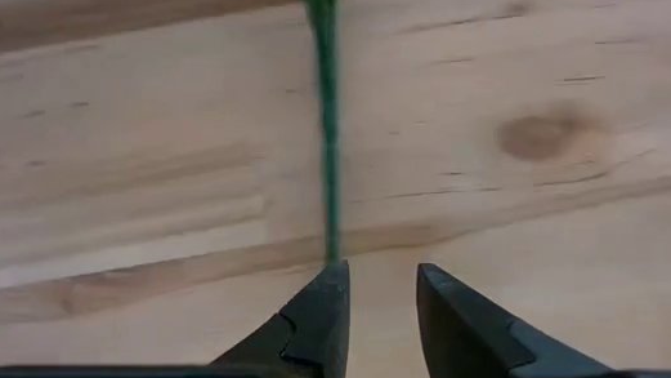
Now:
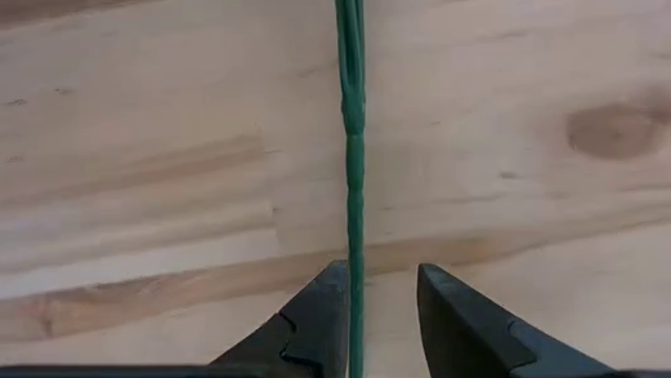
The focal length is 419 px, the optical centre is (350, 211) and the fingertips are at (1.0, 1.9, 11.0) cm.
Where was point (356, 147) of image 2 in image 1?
[333, 151]
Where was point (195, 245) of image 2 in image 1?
[196, 235]
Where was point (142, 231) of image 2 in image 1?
[150, 223]
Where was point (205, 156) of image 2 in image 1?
[203, 161]
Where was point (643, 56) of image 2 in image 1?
[554, 79]
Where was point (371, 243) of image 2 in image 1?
[344, 230]
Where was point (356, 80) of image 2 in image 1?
[331, 95]
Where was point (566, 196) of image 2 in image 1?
[498, 190]
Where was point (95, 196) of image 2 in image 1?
[108, 194]
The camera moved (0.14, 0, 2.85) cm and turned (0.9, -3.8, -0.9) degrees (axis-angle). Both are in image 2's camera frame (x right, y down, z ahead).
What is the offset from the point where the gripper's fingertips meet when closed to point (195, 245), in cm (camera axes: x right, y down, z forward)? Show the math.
Match in image 1: (196, 235)
Lens distortion: small
Without the rotation = (196, 235) rotated by (-0.9, 3.8, 0.9) degrees = (226, 239)
Disparity in x = 226 - 195 = 31 px
Pixels from centre = 226 - 350 = -124 px
Depth = (focal length * move right - pixels from centre * move ahead) / disparity = (419 * 0.14 - (-124) * 2.85) / 31 = (58.66 - (-353.4)) / 31 = 412.06 / 31 = 13.3 cm
Right of the camera = (x - centre x) * depth / focal length = (195 - 350) * 13.3 / 419 = -4.9 cm
Down from the camera = (y - centre y) * depth / focal length = (245 - 211) * 13.3 / 419 = 1.1 cm
Offset = (right, down, depth) - fingertips = (-4.9, 1.1, 13.3) - (1.0, 1.9, 11.0) = (-5.9, -0.8, 2.3) cm
Would the fingertips close on that exact spot? no
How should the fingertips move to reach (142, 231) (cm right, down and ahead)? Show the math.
Match in image 1: (150, 223)
Lens distortion: small
Without the rotation = (150, 223) rotated by (-0.9, 3.8, 0.9) degrees = (183, 226)
Disparity in x = 183 - 142 = 41 px
Pixels from centre = 183 - 350 = -167 px
Depth = (focal length * move right - pixels from centre * move ahead) / disparity = (419 * 0.14 - (-167) * 2.85) / 41 = (58.66 - (-475.95)) / 41 = 534.61 / 41 = 13.0 cm
Right of the camera = (x - centre x) * depth / focal length = (142 - 350) * 13.0 / 419 = -6.5 cm
Down from the camera = (y - centre y) * depth / focal length = (231 - 211) * 13.0 / 419 = 0.6 cm
Offset = (right, down, depth) - fingertips = (-6.5, 0.6, 13.0) - (1.0, 1.9, 11.0) = (-7.5, -1.3, 2.0) cm
Would the fingertips close on that exact spot? no
